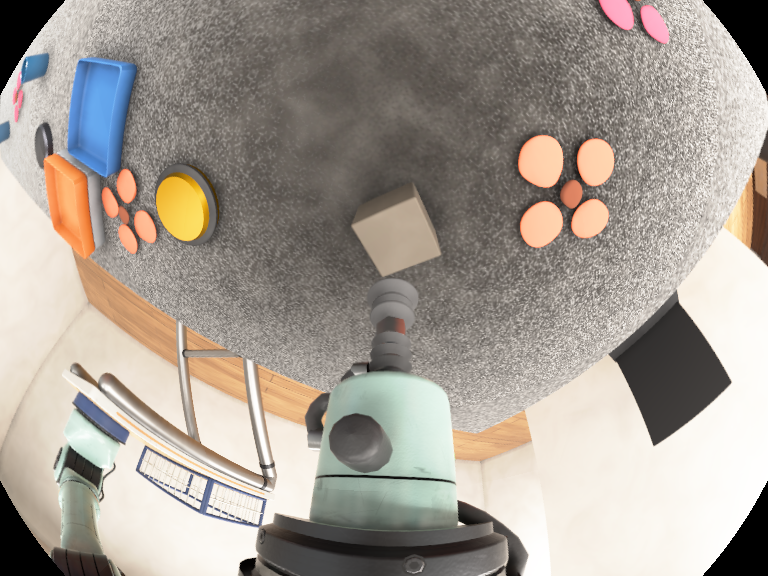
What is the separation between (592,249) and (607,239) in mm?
28

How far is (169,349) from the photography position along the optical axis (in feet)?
6.10

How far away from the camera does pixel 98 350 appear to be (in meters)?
1.48

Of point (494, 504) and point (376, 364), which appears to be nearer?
point (376, 364)

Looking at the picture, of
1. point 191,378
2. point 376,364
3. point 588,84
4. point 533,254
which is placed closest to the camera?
point 376,364

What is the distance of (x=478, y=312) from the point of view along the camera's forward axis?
0.33m

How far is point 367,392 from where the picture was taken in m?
0.07

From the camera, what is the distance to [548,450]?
52.90 inches

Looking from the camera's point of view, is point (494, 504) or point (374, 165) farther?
point (494, 504)

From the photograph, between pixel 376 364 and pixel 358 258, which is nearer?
pixel 376 364

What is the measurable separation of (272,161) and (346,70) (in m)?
0.12

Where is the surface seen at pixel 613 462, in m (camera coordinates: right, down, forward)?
(1.405, 1.068, 0.868)

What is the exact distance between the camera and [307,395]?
6.613 feet

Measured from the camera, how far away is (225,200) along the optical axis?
0.25 m

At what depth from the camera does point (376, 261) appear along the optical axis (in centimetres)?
23.3

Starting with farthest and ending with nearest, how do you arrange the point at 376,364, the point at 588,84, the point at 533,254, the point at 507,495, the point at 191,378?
the point at 507,495
the point at 191,378
the point at 533,254
the point at 588,84
the point at 376,364

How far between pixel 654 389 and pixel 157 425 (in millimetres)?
1626

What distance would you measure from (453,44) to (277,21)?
6.38 inches

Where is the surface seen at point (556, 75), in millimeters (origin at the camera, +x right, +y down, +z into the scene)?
(164, -202, 147)

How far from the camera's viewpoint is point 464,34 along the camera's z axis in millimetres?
139

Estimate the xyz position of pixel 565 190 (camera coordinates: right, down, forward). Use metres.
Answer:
(0.185, -0.100, 0.206)

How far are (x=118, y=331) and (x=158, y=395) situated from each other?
924 mm

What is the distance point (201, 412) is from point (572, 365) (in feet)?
9.56
